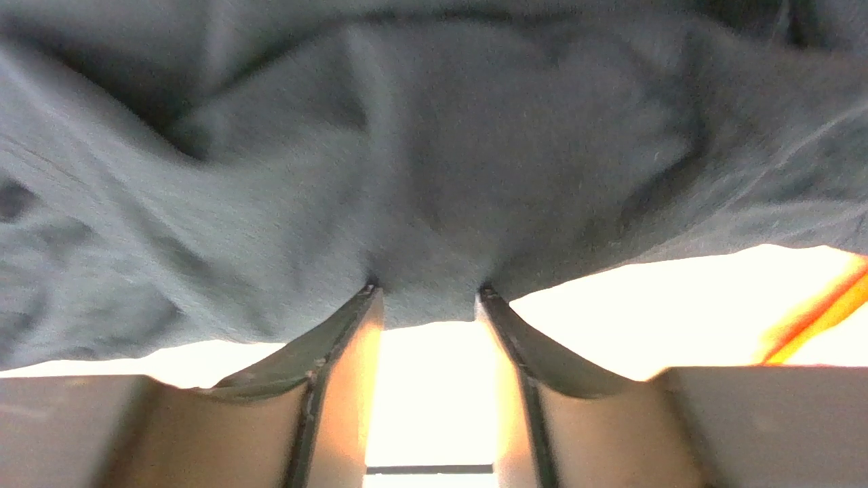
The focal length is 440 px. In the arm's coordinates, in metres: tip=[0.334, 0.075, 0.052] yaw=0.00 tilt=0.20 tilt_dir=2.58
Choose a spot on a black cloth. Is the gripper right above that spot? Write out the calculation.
Black cloth: pixel (269, 151)
Going straight down, the gripper lands at: (429, 280)
Error right in the picture ≈ -0.048 m
Error up in the picture ≈ 0.046 m
Picture right, in the arm's axes = (cos(yaw), sin(yaw)) = (cos(0.00), sin(0.00)) = (1.000, 0.000)
Picture up, in the arm's axes = (-sin(yaw), cos(yaw)) = (0.000, 1.000)
Move = error right * picture right + error up * picture up = -0.048 * (1.000, 0.000) + 0.046 * (0.000, 1.000) = (-0.048, 0.046) m
New position = tip + move = (0.334, 0.075) + (-0.048, 0.046) = (0.286, 0.121) m
Length of the move = sqrt((-0.048)^2 + 0.046^2) = 0.066 m
Lined up (within 0.02 m)? 0.066 >= 0.02, so no
